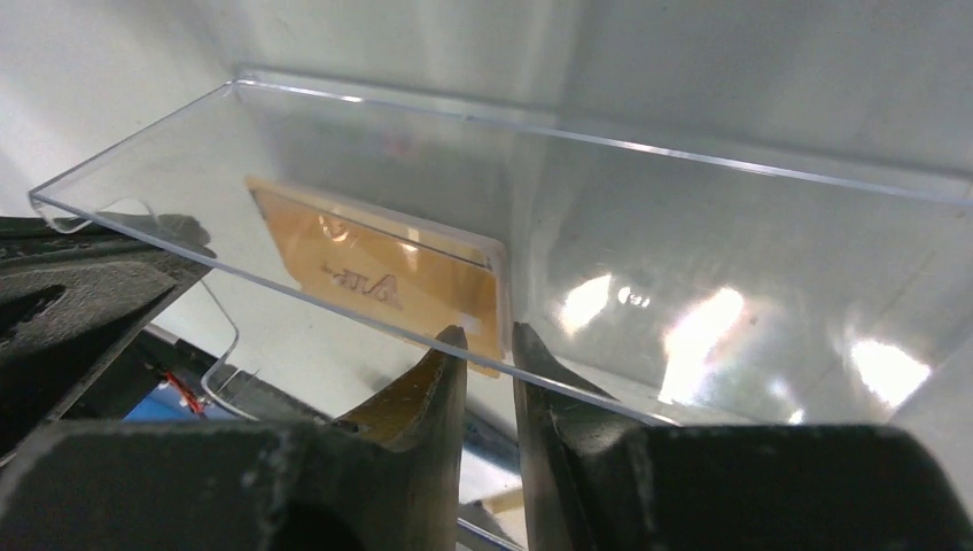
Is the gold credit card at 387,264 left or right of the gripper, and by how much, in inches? Estimate: 1.3 inches left.
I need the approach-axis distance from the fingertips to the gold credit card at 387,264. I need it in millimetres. 21 millimetres ahead.
